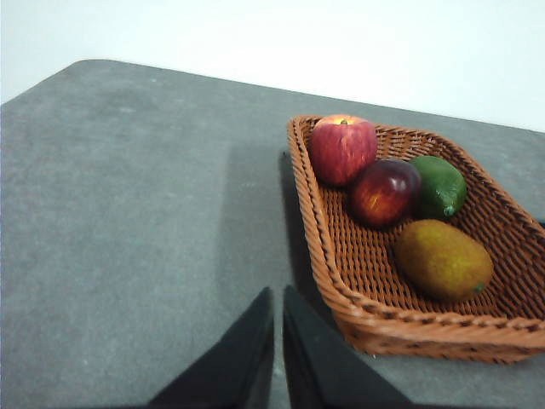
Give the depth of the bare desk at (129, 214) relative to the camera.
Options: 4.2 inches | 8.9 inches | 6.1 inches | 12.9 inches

12.9 inches

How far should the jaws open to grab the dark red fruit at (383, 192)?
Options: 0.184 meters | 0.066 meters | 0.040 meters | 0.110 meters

0.066 meters

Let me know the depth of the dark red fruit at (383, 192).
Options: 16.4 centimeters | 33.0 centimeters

33.0 centimeters

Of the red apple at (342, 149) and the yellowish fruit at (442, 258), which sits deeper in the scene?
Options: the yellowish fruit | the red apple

the red apple

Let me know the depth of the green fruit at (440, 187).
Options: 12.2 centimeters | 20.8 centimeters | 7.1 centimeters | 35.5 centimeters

35.5 centimeters

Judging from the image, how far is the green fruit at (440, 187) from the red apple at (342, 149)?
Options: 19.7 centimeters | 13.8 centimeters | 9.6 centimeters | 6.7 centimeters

9.6 centimeters

